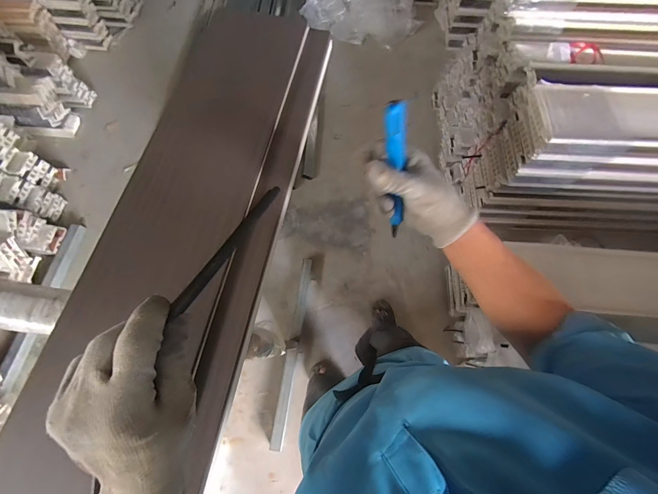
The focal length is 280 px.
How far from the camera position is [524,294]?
313mm

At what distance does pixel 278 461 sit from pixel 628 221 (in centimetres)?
196.7

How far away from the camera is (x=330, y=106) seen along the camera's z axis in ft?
5.713

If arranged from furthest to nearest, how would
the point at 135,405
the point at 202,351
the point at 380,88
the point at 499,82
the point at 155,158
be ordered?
the point at 380,88, the point at 499,82, the point at 155,158, the point at 202,351, the point at 135,405

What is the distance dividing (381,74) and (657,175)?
1502 millimetres

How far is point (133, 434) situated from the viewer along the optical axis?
16.3 centimetres

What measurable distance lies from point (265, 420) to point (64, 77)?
6.844 feet

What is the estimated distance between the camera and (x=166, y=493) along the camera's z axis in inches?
7.51

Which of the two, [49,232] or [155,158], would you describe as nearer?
[155,158]

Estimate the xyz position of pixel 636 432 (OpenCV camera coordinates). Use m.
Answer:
(0.177, 0.107, 0.161)

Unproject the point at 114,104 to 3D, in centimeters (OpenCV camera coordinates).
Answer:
(-130.5, -86.7, 169.6)

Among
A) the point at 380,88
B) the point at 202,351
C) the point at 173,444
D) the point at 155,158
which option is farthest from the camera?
the point at 380,88

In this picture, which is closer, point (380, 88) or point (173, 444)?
point (173, 444)

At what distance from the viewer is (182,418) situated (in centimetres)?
19.4

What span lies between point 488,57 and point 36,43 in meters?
2.516

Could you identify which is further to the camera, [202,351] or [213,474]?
[213,474]

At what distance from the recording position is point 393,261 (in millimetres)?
1416

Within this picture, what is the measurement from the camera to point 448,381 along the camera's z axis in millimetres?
250

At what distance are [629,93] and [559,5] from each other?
0.549 meters

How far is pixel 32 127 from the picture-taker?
5.133ft

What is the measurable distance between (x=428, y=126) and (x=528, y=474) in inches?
68.73

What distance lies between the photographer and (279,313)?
1376mm

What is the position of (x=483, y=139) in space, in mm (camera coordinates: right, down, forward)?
(676, -469, 1218)
